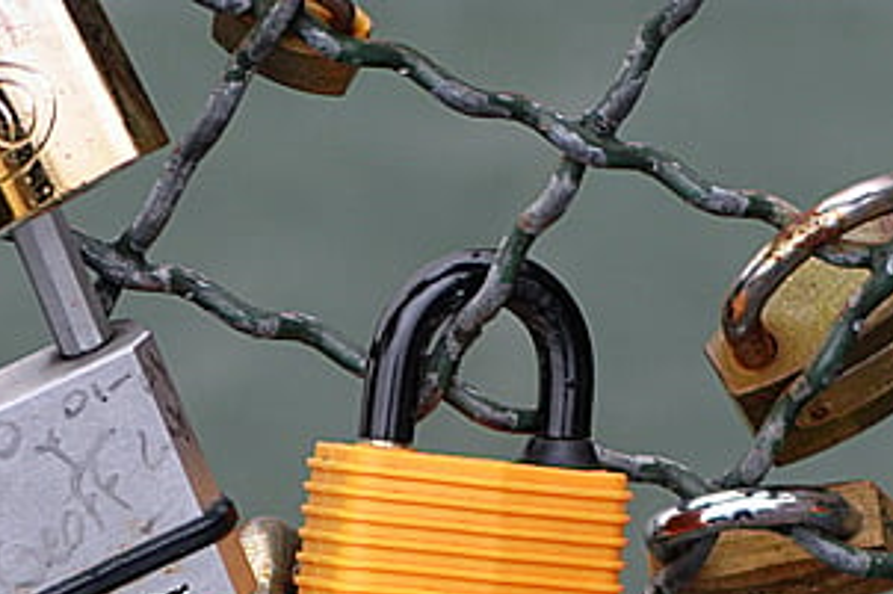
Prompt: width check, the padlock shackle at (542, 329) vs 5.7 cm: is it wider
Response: No

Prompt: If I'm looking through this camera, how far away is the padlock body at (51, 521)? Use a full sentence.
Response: The camera is separated from the padlock body at (51, 521) by 48.1 cm.

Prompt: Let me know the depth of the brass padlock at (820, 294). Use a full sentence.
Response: The scene depth at the brass padlock at (820, 294) is 52.4 cm.

